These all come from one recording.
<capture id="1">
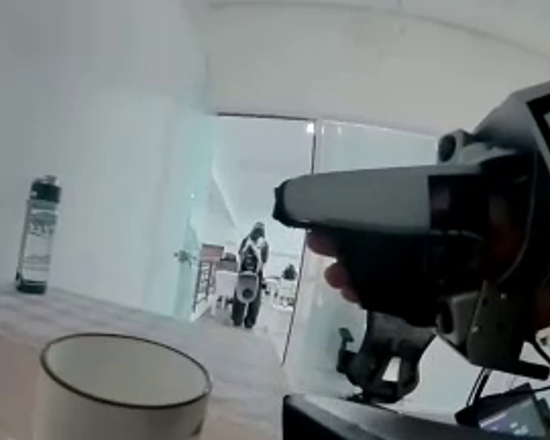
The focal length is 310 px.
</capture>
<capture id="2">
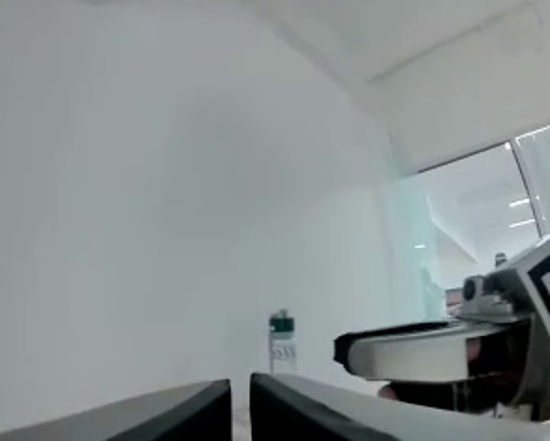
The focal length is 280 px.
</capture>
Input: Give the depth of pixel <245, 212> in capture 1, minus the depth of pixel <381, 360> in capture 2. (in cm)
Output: 312 cm
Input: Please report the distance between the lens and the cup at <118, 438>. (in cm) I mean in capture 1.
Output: 8 cm
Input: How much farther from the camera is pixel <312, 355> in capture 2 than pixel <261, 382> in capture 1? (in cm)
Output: 53 cm
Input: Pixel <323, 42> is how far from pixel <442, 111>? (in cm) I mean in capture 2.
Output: 132 cm
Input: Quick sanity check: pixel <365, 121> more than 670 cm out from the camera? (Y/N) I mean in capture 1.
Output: N
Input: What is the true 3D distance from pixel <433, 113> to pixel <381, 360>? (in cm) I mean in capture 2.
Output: 288 cm
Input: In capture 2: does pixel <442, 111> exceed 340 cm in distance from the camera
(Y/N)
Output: N
